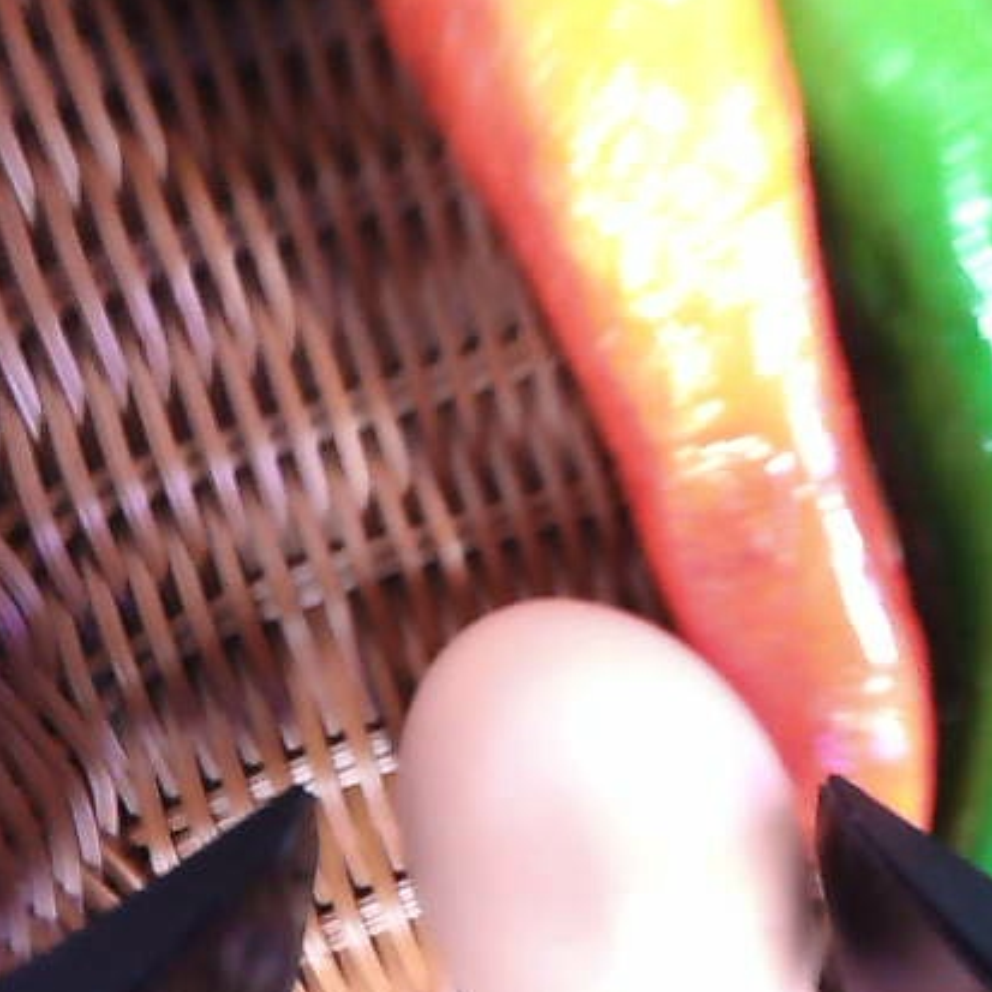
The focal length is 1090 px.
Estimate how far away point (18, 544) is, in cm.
13.2
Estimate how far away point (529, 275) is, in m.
0.120
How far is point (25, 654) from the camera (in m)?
0.129
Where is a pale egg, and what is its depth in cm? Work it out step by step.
Location: (599, 863)
Edges: (422, 903), (794, 818)
Span in pixels = √((794 − 422)² + (903 − 818)²) = 382 px
Real span ≈ 4.2 cm
Distance = focal length × real span / span in pixels = 1090 × 4.2 / 382 = 12.0 cm
